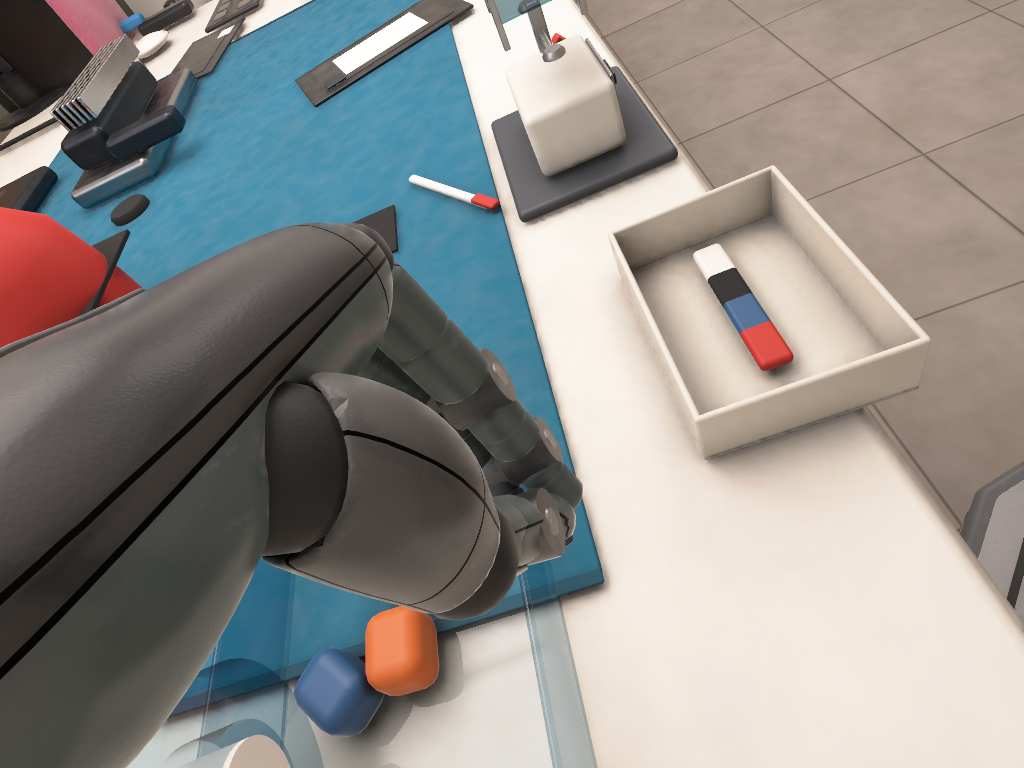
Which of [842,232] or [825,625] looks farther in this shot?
[842,232]

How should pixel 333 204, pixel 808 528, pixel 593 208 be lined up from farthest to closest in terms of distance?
pixel 333 204, pixel 593 208, pixel 808 528

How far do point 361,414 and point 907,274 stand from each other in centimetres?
166.6

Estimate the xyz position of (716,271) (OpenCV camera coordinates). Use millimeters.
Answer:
(206, -113, 601)

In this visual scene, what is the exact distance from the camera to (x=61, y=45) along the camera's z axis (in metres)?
2.324

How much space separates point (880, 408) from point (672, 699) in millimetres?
1081

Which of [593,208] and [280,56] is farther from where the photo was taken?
[280,56]

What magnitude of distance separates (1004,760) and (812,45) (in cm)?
237.1

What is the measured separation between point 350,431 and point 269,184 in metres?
1.224

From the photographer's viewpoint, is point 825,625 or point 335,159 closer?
point 825,625

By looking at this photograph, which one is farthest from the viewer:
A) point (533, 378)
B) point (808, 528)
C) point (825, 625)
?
point (533, 378)

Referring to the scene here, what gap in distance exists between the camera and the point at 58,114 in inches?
53.17

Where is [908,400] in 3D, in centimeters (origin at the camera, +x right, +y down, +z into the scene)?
(82.7, 3.4, 124.5)

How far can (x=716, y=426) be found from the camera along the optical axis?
477mm

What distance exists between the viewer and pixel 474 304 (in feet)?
2.405

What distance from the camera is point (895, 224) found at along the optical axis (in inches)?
59.82

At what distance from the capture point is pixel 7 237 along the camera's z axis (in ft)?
2.511

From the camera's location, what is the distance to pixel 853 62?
1.958m

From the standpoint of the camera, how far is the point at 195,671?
0.069 meters

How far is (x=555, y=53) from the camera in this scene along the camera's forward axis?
68.9 centimetres

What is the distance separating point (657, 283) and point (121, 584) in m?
0.637

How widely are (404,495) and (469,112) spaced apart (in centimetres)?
106.6

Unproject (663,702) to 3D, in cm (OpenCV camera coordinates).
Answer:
(10.7, 22.4, 42.1)
